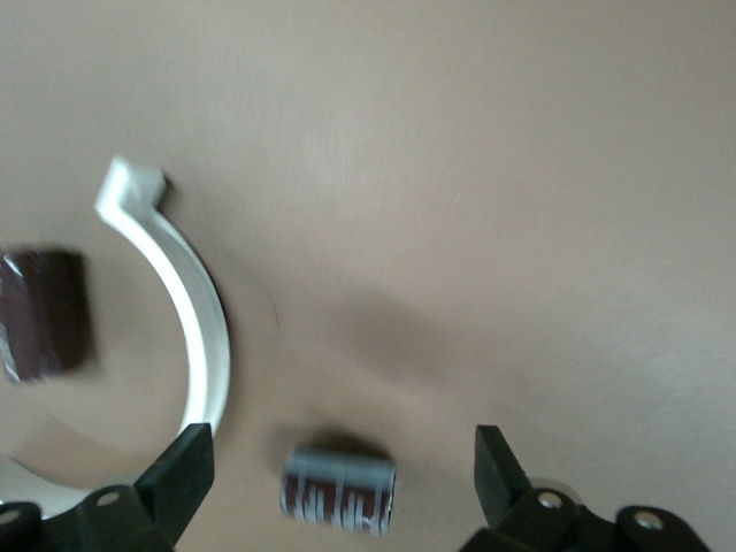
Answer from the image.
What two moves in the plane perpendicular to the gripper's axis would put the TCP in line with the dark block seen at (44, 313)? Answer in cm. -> left: 14; up: 4
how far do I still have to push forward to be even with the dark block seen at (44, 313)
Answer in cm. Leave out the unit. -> 4
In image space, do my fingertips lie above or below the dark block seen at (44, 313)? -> below
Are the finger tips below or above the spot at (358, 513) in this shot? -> above
